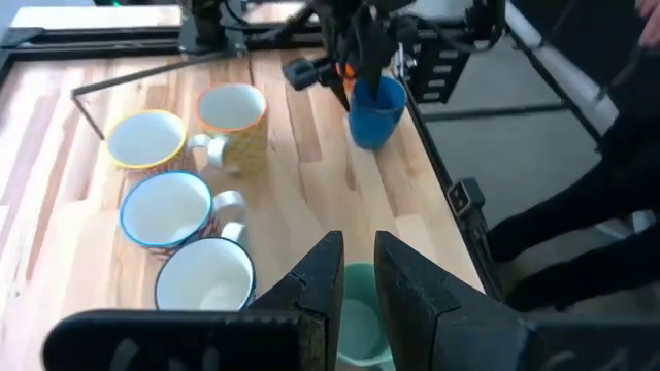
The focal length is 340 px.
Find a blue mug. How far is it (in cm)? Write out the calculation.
Pixel: (374, 114)
Edge pixels: (371, 148), (381, 76)
Apparent size = √((381 − 371)² + (148 − 76)²) = 73 px
Actual size ≈ 11.7 cm
Depth = focal length × actual size ÷ apparent size = 340 × 11.7 ÷ 73 = 54.5 cm
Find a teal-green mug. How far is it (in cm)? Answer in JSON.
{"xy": [363, 351], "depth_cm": 36.2}
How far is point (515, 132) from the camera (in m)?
1.91
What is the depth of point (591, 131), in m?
1.98
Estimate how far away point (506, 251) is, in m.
1.28
